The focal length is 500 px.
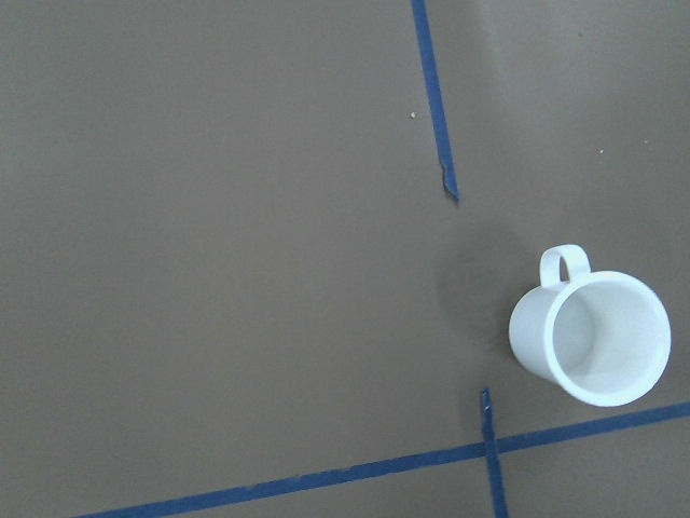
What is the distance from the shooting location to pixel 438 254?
0.36 metres

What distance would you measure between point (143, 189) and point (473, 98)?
0.25m

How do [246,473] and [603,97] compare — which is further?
[603,97]

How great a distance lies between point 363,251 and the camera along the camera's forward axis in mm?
354

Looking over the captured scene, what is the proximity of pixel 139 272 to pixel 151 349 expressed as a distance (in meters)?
0.05

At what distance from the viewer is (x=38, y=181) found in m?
0.34

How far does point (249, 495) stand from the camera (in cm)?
33.4

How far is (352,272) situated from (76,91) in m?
0.23

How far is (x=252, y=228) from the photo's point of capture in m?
0.35

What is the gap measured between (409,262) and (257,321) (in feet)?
0.37

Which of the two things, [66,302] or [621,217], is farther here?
[621,217]

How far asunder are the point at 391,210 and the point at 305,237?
0.212ft

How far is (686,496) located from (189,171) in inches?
16.66

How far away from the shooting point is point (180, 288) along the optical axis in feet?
1.12

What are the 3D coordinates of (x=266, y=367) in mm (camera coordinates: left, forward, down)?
(53, 342, 73)

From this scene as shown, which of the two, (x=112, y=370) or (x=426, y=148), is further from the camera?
(x=426, y=148)

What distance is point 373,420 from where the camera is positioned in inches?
13.53

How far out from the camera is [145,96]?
0.35 meters

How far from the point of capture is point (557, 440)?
353 mm

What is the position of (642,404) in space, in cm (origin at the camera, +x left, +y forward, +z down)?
(-21.5, 36.1, 10.3)

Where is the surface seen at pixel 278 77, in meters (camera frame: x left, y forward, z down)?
(0.048, 0.361, -0.133)
